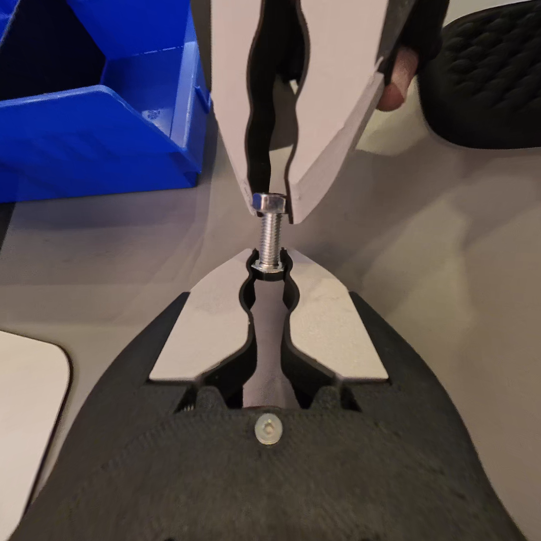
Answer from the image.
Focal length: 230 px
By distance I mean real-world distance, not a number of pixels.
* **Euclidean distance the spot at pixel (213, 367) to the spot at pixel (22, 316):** 25.3 cm
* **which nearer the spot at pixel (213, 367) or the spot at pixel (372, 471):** the spot at pixel (372, 471)
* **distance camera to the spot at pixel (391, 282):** 16.6 cm
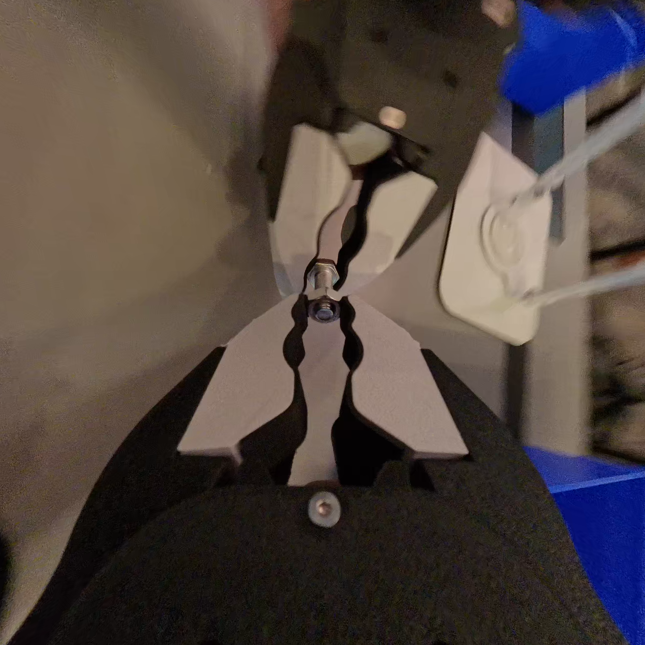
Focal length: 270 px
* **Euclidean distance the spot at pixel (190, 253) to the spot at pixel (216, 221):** 3.1 cm
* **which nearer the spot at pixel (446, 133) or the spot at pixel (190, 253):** the spot at pixel (446, 133)
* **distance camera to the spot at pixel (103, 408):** 16.8 cm
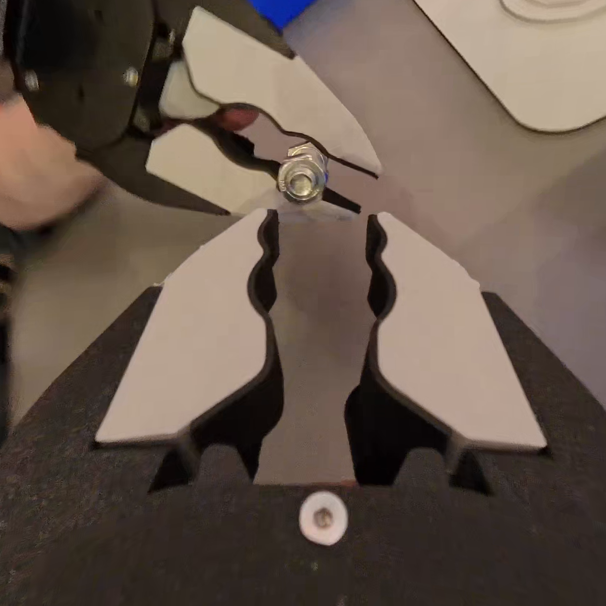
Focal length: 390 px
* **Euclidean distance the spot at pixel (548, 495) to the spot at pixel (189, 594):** 4.8 cm
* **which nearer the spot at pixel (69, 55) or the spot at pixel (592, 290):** the spot at pixel (69, 55)
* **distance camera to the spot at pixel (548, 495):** 5.8 cm
